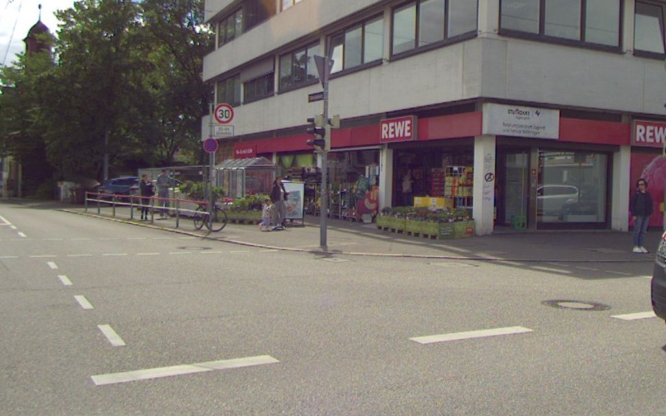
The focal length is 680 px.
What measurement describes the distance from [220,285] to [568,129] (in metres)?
13.5

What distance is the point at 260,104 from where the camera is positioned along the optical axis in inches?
1277

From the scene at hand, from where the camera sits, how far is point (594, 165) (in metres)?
21.5

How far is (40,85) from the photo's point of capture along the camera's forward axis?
136 ft

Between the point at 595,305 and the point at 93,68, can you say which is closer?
the point at 595,305

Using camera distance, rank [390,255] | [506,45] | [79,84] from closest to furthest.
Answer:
[390,255] < [506,45] < [79,84]

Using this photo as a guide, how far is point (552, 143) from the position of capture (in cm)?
2036

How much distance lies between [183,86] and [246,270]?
39.6 meters

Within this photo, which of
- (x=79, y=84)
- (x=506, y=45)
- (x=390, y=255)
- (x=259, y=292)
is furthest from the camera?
(x=79, y=84)

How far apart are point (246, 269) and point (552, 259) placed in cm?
627

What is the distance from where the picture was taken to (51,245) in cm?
1400

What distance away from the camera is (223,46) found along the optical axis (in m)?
37.8

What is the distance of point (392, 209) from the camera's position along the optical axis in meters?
20.1

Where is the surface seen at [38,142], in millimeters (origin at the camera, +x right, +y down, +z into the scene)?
(-23751, -5080, 54151)

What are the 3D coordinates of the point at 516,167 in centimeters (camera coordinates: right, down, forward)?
(548, -117, 2025)

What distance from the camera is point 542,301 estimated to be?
8645 millimetres

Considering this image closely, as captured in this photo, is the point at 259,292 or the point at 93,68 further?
the point at 93,68

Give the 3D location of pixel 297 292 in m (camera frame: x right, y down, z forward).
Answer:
(-0.46, 1.07, 8.98)

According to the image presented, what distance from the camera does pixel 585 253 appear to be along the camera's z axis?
47.6 feet

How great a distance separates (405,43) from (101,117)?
27.0 meters

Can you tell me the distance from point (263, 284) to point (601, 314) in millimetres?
4376

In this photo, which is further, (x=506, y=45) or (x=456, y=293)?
(x=506, y=45)

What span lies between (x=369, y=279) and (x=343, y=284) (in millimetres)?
595
